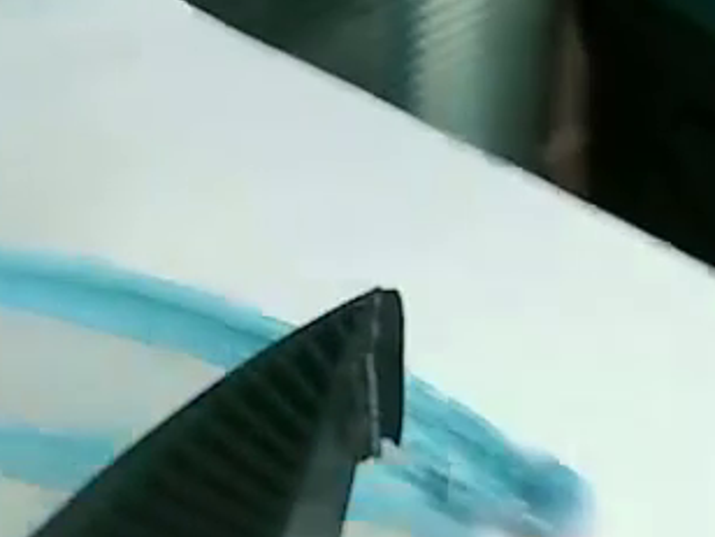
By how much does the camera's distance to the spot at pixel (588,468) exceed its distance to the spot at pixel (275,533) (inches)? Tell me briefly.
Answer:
About 11.9 in.
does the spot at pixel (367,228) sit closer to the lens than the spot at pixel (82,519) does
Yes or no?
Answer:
no
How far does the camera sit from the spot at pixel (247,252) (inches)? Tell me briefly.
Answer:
Depth: 19.3 in.
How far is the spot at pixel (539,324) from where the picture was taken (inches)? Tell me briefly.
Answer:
18.0 in or so.
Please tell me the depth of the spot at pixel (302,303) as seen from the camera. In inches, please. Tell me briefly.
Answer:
Close to 18.3 in.
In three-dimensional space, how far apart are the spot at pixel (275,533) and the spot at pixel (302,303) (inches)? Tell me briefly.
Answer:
Roughly 14.5 in.
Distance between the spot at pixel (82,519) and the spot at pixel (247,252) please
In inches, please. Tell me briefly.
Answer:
approx 15.6 in
